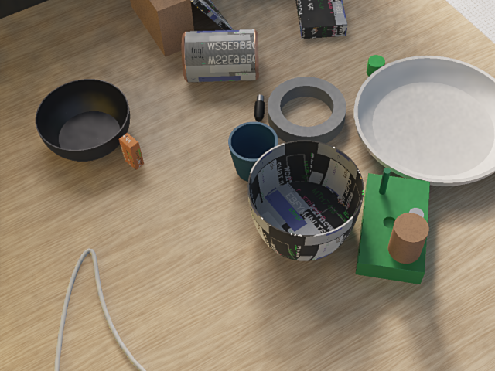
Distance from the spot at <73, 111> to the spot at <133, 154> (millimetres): 144 mm
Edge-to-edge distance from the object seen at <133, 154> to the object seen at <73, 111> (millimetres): 6 mm
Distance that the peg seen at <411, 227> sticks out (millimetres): 52 mm
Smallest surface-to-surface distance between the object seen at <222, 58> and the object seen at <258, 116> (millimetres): 24 mm
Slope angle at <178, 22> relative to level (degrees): 90°
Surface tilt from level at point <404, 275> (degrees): 90°
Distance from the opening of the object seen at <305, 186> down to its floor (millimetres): 76 mm
